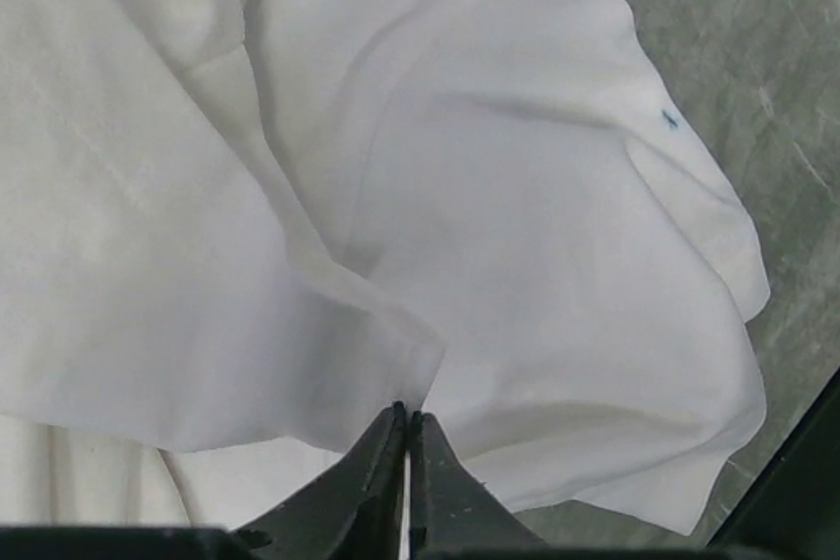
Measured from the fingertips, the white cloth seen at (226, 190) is 2.7 inches away.
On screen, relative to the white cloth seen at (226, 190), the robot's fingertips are lower.
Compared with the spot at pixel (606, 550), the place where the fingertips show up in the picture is higher.
